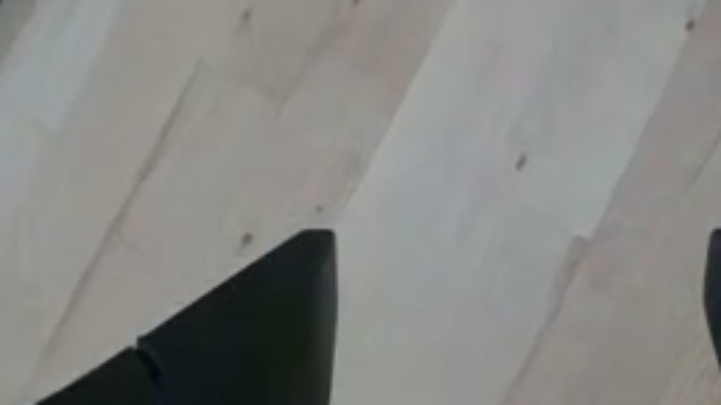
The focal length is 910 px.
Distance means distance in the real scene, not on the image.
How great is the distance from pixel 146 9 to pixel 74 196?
89mm

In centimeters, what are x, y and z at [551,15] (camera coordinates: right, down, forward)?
(7.7, -7.5, 35.3)

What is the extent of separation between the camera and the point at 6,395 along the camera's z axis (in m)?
0.407

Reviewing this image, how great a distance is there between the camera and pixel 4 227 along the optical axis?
420 millimetres

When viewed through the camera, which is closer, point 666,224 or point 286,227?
point 666,224

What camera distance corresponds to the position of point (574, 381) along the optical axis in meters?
0.331

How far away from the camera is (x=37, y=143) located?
42.1 centimetres

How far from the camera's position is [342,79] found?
0.378 metres

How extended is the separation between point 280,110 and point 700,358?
0.193m

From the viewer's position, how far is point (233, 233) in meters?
0.384

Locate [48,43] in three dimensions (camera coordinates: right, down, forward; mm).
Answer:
(-143, -74, 428)

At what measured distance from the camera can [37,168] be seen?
420 mm

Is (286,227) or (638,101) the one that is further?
(286,227)

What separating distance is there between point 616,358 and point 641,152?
77 millimetres

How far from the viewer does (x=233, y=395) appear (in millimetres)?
73

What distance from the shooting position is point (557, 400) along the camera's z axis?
332 mm

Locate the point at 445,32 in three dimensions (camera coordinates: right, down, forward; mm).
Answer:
(35, -70, 366)

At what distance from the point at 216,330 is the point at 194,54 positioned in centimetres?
33.6
